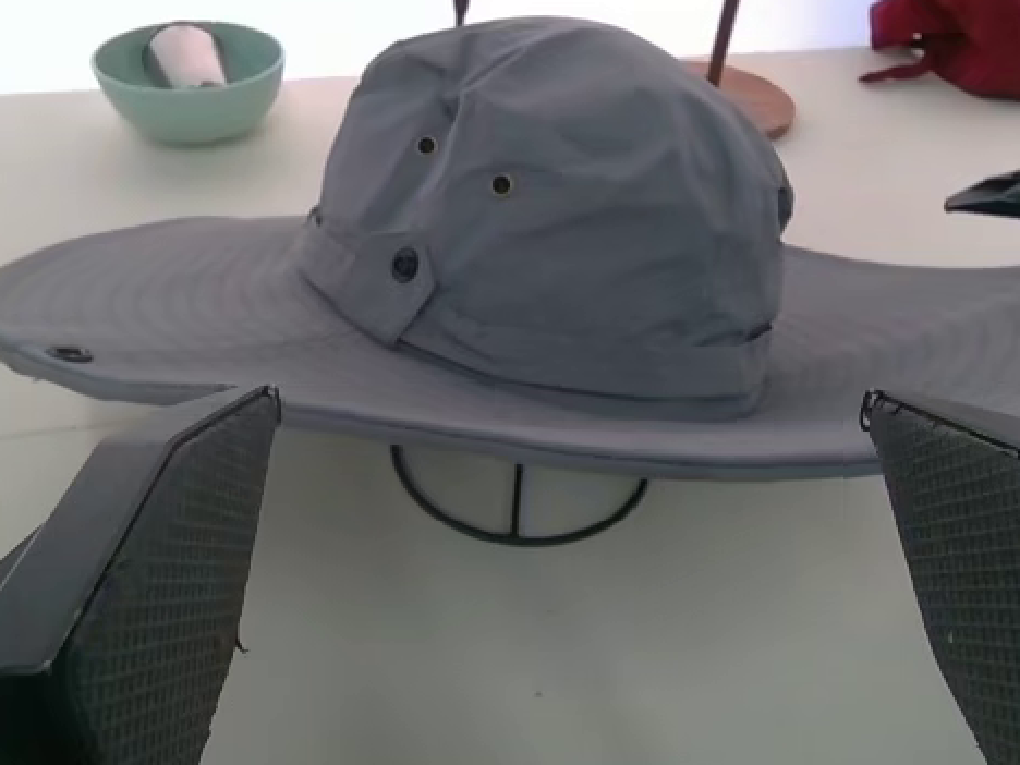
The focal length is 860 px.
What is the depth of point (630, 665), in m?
0.269
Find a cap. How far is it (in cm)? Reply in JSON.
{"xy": [550, 214], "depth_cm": 23.2}
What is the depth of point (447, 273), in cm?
24.6
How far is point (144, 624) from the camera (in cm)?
6.8
